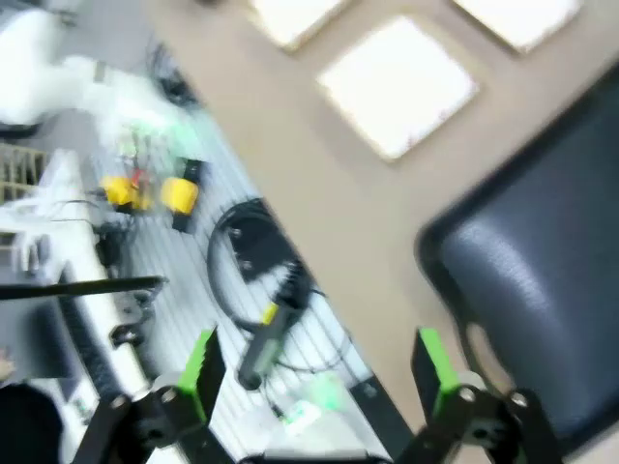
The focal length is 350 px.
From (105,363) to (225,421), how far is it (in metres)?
0.36

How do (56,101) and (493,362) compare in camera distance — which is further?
(56,101)

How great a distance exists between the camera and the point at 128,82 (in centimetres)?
64.7

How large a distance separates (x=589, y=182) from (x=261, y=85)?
1.368 ft

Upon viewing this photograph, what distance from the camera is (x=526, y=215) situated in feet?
0.97

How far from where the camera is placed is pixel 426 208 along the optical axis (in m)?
0.35

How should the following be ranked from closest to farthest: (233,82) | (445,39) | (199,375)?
(199,375) → (445,39) → (233,82)

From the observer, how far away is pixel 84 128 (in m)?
1.77

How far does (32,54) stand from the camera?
431mm

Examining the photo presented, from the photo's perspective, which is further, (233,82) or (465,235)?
(233,82)

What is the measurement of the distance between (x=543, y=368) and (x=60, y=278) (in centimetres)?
113.0

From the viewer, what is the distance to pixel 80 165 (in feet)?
2.82

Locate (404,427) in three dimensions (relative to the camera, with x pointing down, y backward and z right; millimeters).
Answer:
(289, -473, 145)

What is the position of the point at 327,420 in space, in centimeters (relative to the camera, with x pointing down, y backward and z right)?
(28.8, -51.1, 2.8)

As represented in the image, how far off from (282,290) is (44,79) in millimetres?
600

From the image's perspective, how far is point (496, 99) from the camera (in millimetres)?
315

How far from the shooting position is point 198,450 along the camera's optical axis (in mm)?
72

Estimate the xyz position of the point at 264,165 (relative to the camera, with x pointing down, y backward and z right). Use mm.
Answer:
(-95, -440, -58)

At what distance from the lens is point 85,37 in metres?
2.20

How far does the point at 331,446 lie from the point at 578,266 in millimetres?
423

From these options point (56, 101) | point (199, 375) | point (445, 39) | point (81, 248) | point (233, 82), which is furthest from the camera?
point (81, 248)

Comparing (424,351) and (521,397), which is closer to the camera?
(521,397)

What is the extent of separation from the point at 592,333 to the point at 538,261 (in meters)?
0.10
